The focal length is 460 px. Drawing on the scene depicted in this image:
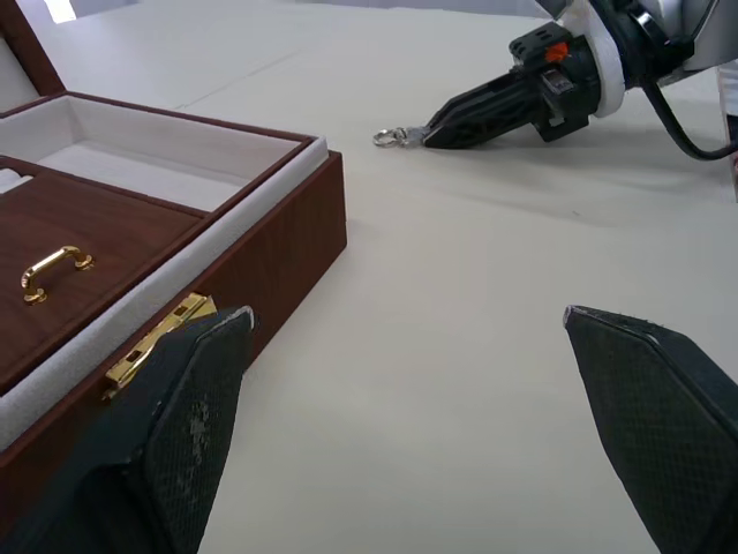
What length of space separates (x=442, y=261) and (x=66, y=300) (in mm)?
153

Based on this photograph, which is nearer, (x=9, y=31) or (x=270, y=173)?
(x=270, y=173)

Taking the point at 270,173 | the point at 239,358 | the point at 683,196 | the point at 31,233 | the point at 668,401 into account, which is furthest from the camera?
the point at 683,196

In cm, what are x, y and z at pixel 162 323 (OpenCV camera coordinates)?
(-5.7, 1.3, 12.3)

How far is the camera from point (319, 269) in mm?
209

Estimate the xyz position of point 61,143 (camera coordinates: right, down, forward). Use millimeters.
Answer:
(-170, -74, 247)

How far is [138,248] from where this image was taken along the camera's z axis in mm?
134

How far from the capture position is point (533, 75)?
0.867 feet

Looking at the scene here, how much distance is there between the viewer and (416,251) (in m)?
0.225

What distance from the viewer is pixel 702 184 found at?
0.844ft

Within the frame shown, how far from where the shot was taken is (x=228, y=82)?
0.425 metres

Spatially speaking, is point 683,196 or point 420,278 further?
point 683,196

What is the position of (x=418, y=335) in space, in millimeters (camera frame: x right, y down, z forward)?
(19, 23, 184)

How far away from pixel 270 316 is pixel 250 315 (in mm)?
81

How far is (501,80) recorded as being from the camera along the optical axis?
0.282 metres

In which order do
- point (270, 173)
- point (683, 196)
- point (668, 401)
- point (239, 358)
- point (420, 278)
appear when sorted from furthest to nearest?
point (683, 196) → point (420, 278) → point (270, 173) → point (239, 358) → point (668, 401)

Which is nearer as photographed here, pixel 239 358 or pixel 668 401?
pixel 668 401

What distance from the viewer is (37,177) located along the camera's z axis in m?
0.170

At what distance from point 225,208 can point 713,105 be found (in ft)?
1.225

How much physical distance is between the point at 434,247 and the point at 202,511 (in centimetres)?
17.4

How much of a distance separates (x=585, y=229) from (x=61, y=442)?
231mm

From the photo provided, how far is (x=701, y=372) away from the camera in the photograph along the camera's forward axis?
6.5 centimetres

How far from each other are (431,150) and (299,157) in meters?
0.149
